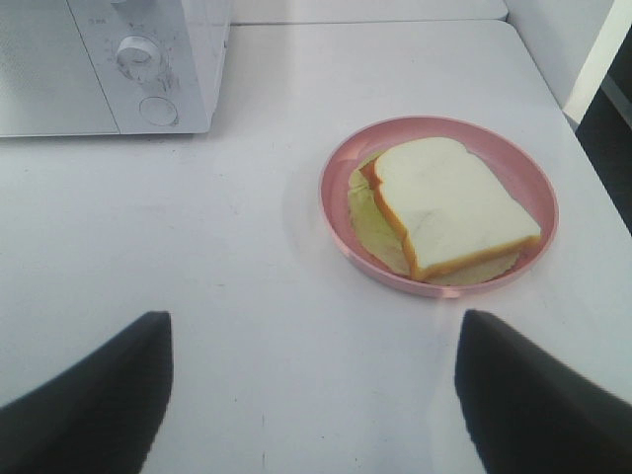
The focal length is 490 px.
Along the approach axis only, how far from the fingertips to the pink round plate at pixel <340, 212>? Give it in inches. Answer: 12.7 inches
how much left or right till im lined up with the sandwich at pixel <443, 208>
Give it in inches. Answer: Right by 4.3 inches
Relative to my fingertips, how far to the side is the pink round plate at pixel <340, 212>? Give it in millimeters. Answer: Right by 29 millimeters
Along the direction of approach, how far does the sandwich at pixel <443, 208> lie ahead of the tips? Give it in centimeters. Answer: 27.5 centimeters
